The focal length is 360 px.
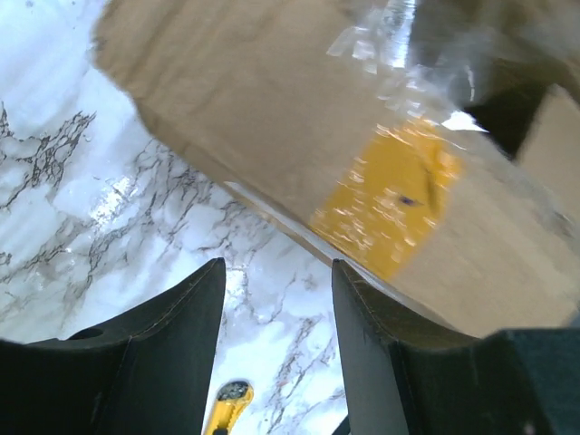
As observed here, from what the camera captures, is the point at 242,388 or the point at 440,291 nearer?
the point at 440,291

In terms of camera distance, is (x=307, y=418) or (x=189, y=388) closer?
(x=189, y=388)

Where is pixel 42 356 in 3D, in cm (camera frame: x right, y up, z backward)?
(-3.1, -1.6, -4.3)

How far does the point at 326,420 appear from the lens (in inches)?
14.98

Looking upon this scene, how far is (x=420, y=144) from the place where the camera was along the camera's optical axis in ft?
0.494

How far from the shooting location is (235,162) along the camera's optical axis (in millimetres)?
136

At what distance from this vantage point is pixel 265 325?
34.1 cm

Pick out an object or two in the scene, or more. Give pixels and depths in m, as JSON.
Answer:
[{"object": "yellow sticker", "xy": [390, 204], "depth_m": 0.153}]

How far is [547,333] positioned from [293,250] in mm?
308

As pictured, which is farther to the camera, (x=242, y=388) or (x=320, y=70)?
(x=242, y=388)

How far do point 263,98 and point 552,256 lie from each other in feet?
0.525

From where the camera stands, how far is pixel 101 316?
0.956 feet

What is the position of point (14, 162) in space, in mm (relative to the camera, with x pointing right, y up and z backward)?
(-204, 43, -257)

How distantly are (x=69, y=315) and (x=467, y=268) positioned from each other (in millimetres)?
292

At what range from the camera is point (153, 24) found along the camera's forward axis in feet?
0.410

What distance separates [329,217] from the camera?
149 mm

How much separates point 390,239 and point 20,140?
27.1cm

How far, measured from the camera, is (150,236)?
0.296m
